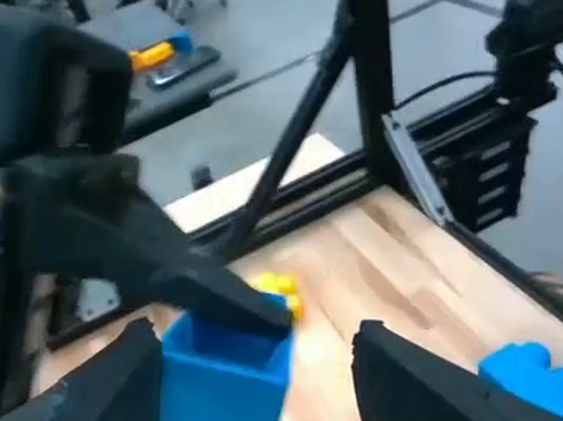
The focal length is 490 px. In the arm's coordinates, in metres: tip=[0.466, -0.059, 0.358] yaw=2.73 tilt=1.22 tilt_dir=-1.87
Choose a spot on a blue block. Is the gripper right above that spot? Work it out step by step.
Blue block: at (516, 367)
Going straight down, the gripper lands at: (270, 369)
Error right in the image ≈ 0.159 m
Error up in the image ≈ 0.186 m
Image right, in the arm's axes = (cos(yaw), sin(yaw)) = (cos(2.73), sin(2.73)) = (-0.916, 0.400)
Image up, in the arm's axes = (-sin(yaw), cos(yaw)) = (-0.400, -0.916)
Move = error right × image right + error up × image up = 0.159 × (-0.916, 0.400) + 0.186 × (-0.400, -0.916) = (-0.220, -0.107) m
New position = tip + move = (0.466, -0.059) + (-0.220, -0.107) = (0.246, -0.166) m
Length of the move = √((-0.220)² + (-0.107)²) = 0.245 m
Lined up (within 0.02 m)? 0.245 ≥ 0.02, so no
